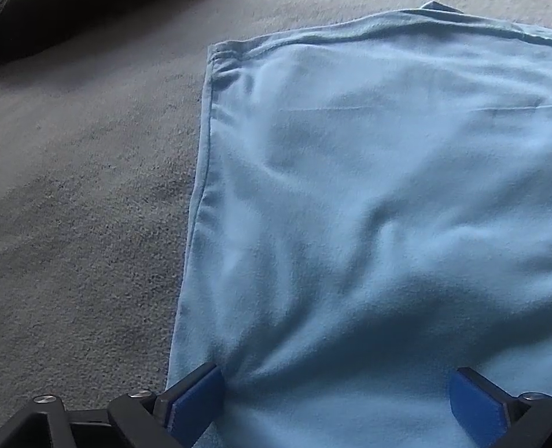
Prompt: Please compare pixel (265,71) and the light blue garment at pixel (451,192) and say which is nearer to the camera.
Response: The light blue garment at pixel (451,192) sits closer.

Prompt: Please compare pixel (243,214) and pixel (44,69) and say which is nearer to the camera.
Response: Pixel (243,214) sits closer.

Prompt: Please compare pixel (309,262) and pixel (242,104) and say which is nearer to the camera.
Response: Pixel (309,262) sits closer.

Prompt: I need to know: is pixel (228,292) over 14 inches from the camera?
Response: no

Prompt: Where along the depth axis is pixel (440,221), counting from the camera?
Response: 6.7 inches or so.

